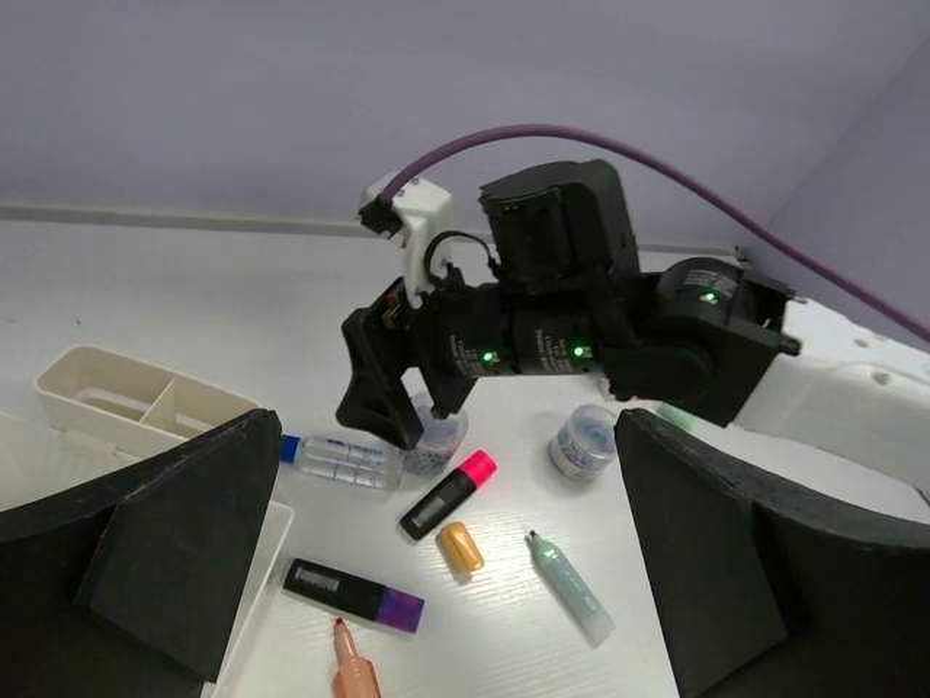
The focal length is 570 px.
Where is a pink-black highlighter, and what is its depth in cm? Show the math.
Pixel: (475, 471)
Edges: (406, 532), (491, 456)
Span in the image = √((491 − 406)² + (532 − 456)²) = 114 px
Real span ≈ 10.3 cm
Depth = focal length × real span / span in the image = 570 × 10.3 / 114 = 51.5 cm
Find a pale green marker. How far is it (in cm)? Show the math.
Pixel: (563, 578)
Edges: (530, 532), (607, 637)
Span in the image = √((607 − 530)² + (637 − 532)²) = 130 px
Real span ≈ 10.4 cm
Depth = focal length × real span / span in the image = 570 × 10.4 / 130 = 45.6 cm
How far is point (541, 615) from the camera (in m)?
0.464
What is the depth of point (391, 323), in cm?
34.0
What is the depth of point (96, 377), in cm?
35.6
